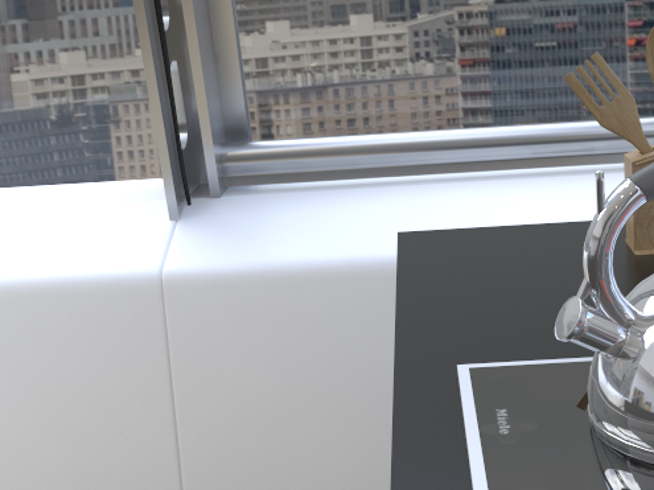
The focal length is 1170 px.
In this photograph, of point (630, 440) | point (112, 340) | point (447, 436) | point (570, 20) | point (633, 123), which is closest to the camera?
point (630, 440)

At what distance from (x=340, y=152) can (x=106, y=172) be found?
63cm

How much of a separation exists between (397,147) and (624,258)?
1317mm

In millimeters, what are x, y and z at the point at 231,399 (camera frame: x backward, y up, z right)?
(-2582, -333, -204)

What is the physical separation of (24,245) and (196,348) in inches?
18.6

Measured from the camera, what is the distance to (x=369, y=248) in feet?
8.30

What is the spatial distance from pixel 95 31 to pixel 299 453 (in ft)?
3.63

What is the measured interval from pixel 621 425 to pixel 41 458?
76.4 inches

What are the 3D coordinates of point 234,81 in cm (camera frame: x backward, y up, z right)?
(-284, 40, -22)

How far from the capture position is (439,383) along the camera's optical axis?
1.11 metres

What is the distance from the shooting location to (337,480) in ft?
8.56

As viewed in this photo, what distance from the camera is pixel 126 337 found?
256cm

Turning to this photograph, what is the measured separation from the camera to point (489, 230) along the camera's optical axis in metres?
1.71

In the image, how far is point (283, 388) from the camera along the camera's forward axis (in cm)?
257

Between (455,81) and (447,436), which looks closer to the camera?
(447,436)

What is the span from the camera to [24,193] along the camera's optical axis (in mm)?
3032

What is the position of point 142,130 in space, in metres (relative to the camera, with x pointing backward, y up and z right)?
(-2.94, 0.29, -0.46)

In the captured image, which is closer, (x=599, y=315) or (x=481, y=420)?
(x=599, y=315)

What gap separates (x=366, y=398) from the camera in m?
2.56

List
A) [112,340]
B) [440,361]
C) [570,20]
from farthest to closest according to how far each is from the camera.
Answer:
[570,20] > [112,340] > [440,361]

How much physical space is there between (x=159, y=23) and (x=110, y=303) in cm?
61

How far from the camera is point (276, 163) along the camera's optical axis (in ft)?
9.19

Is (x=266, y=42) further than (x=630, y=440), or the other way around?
(x=266, y=42)
